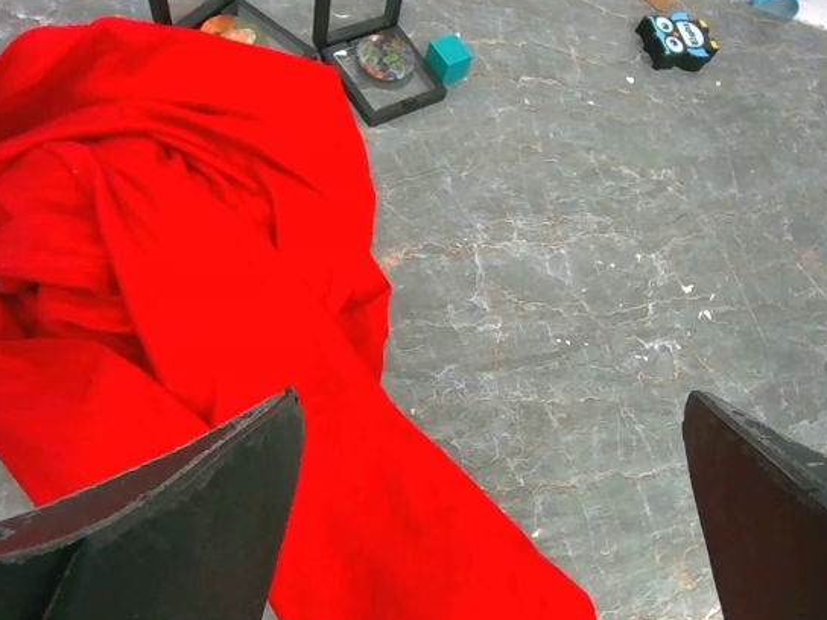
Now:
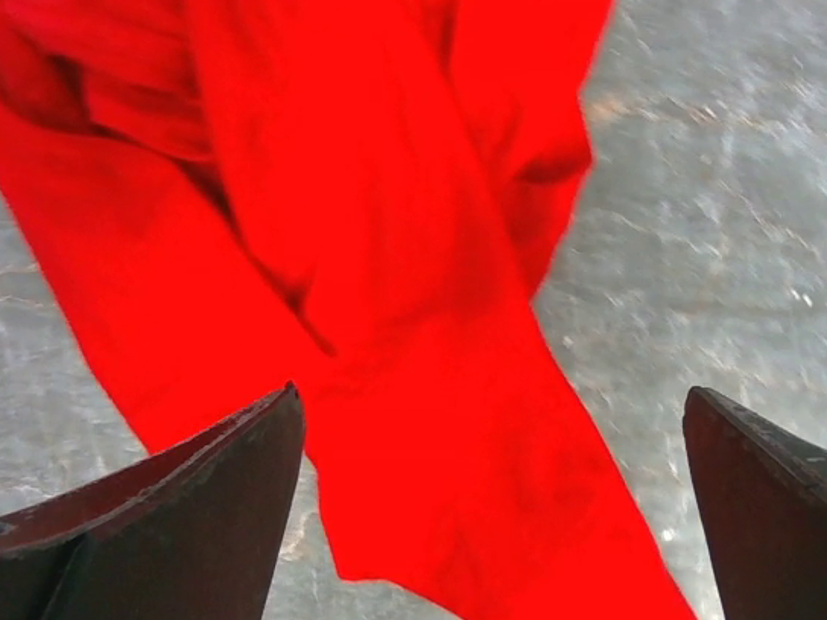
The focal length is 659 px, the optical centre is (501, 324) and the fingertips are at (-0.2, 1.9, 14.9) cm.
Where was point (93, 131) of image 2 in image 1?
[38, 336]
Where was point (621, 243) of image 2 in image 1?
[428, 337]
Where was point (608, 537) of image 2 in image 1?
[494, 545]
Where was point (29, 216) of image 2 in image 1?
out of view
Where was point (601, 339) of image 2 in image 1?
[436, 403]
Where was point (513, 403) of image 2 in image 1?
[385, 456]
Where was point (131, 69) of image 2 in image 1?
[72, 280]
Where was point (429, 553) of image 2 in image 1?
[354, 596]
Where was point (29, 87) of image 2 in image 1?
out of view
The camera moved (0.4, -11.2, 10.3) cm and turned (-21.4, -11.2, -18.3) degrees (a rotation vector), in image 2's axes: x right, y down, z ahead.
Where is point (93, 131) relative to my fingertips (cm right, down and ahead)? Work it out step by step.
Same point in image 1: (38, 336)
Lens distortion: small
Without the rotation = (38, 336) rotated by (21.4, 11.2, 18.3) degrees = (231, -34)
Parallax in y = -34 − 131 = -165 px
Pixels from centre = -34 − 324 = -358 px
Depth = (focal length × move down − pixels from centre × move ahead) ÷ parallax = (659 × (-11.2) − (-358) × 10.3) ÷ (-165) = (-7380.8 − (-3687.4)) ÷ (-165) = -3693.4 ÷ (-165) = 22.4 cm
Right of the camera = (x − centre x) × depth ÷ focal length = (93 − 501) × 22.4 ÷ 659 = -13.9 cm
Down from the camera = (y − centre y) × depth ÷ focal length = (131 − 324) × 22.4 ÷ 659 = -6.6 cm
From the fingertips = (right, down, depth) − fingertips = (-13.9, -6.6, 22.4) − (-0.2, 1.9, 14.9) = (-13.7, -8.5, 7.5) cm
Between the fingers? no
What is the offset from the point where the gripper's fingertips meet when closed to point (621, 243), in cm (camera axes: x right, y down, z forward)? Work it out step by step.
Same point in image 1: (428, 337)
Lens distortion: small
Without the rotation = (428, 337) rotated by (21.4, 11.2, 18.3) degrees = (597, 80)
Parallax in y = 80 − 243 = -163 px
Pixels from centre = 80 − 324 = -244 px
Depth = (focal length × move down − pixels from centre × move ahead) ÷ parallax = (659 × (-11.2) − (-244) × 10.3) ÷ (-163) = (-7380.8 − (-2513.2)) ÷ (-163) = -4867.6 ÷ (-163) = 29.9 cm
Right of the camera = (x − centre x) × depth ÷ focal length = (621 − 501) × 29.9 ÷ 659 = 5.4 cm
Down from the camera = (y − centre y) × depth ÷ focal length = (243 − 324) × 29.9 ÷ 659 = -3.7 cm
From the fingertips = (right, down, depth) − fingertips = (5.4, -3.7, 29.9) − (-0.2, 1.9, 14.9) = (5.6, -5.6, 15.0) cm
Between the fingers? no
